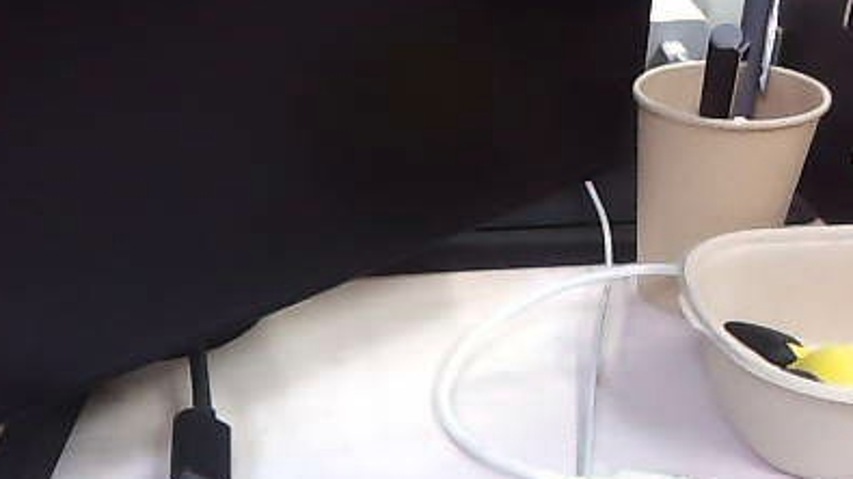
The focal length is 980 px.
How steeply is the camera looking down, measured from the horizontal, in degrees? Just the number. 27
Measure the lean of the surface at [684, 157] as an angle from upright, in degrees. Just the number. 11
